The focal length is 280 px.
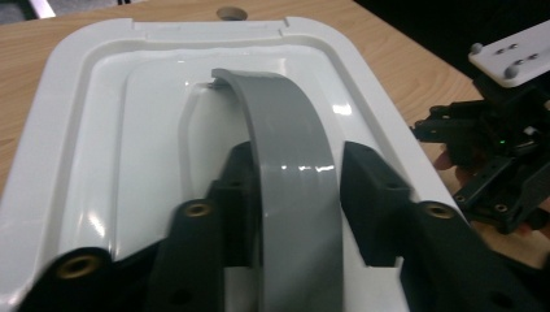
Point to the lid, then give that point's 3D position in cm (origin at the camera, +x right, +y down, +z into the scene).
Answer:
(130, 130), at (-8.0, -1.4, 15.5)

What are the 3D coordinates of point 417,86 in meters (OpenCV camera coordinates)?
(0.209, -0.103, 0.413)

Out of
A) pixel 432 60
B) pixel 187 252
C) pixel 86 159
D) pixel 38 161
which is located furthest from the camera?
pixel 432 60

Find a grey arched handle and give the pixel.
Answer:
[286, 150]

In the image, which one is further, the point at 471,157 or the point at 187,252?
the point at 471,157

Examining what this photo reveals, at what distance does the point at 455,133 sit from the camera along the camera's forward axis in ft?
0.754

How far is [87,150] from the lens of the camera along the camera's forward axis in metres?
0.138

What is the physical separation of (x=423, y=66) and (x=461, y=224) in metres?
0.454

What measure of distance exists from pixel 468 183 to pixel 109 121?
0.744ft

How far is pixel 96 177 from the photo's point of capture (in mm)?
128

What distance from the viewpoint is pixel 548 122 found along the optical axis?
0.176 metres

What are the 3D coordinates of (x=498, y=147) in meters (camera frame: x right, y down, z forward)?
(0.156, -0.006, 0.194)

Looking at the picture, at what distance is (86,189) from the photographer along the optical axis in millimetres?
121

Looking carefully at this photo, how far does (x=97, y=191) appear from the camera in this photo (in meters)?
0.122

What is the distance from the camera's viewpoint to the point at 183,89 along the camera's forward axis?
17.9 centimetres

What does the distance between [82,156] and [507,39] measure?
26.8 centimetres

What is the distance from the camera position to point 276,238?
0.078 metres

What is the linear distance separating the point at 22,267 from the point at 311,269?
88 millimetres
